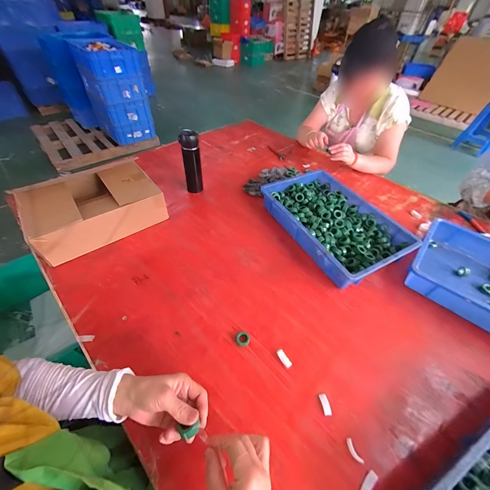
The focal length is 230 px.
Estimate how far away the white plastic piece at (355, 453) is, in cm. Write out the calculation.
Edges: (347, 437), (362, 464)
Physical span ≈ 5.4 cm
Span in pixels = √((362 − 347)² + (464 − 437)²) = 31 px
Depth = focal length × physical span / span in pixels = 230 × 5.4 / 31 = 40.1 cm
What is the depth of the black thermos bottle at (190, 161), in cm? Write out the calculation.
Edges: (187, 129), (193, 193)
Physical span ≈ 23.4 cm
Span in pixels = √((193 − 187)² + (193 − 129)²) = 64 px
Depth = focal length × physical span / span in pixels = 230 × 23.4 / 64 = 84.1 cm
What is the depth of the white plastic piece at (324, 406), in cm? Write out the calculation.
Edges: (321, 393), (329, 416)
Physical span ≈ 4.7 cm
Span in pixels = √((329 − 321)² + (416 − 393)²) = 24 px
Depth = focal length × physical span / span in pixels = 230 × 4.7 / 24 = 45.0 cm
